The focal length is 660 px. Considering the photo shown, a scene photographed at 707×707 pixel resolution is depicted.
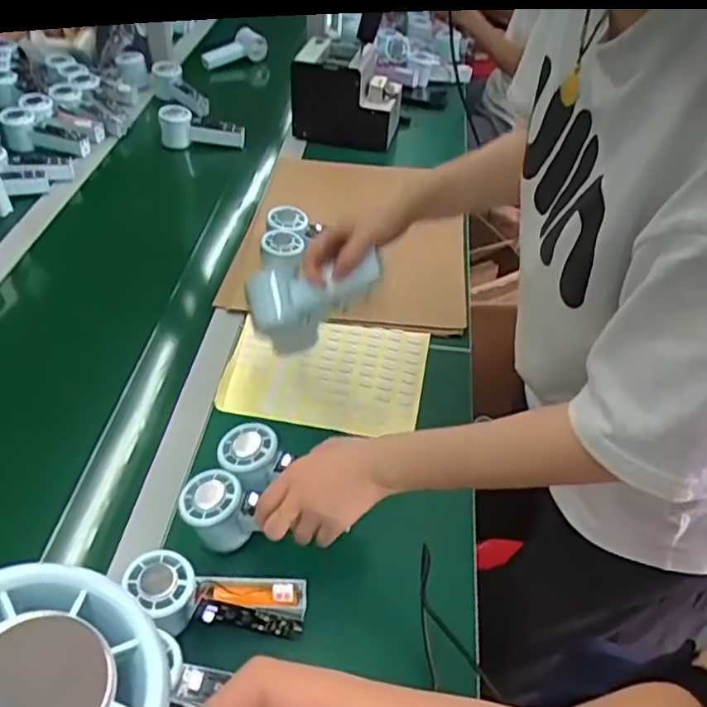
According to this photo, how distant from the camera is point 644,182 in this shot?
0.417 meters

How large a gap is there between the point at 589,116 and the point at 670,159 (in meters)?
0.133

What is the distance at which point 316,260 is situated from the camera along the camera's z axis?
67.5cm

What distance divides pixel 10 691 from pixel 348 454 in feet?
1.366

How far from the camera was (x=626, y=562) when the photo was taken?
25.33 inches

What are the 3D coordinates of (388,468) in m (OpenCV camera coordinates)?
(0.029, 0.095, 0.542)

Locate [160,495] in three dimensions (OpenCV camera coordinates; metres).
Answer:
(-0.241, 0.177, 0.818)

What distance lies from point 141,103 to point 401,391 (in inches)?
33.23

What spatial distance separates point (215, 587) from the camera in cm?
56.1

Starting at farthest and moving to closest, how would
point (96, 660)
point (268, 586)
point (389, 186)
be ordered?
point (389, 186), point (268, 586), point (96, 660)

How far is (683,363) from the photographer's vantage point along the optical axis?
0.392m

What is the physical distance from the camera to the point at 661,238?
0.381m

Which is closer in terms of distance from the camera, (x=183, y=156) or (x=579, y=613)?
(x=579, y=613)

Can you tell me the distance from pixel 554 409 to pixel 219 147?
2.779 feet

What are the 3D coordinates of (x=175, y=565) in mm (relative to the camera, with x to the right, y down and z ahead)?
(-148, 176, 546)

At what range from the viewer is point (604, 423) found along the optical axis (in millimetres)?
443

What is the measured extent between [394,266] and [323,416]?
19.1cm

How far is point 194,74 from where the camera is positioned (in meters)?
1.302

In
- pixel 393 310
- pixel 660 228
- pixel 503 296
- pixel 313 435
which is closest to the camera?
pixel 660 228

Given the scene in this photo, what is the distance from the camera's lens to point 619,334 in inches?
16.89

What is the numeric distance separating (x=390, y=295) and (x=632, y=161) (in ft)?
1.314

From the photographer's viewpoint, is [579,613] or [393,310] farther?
[393,310]

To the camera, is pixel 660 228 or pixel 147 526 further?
pixel 147 526
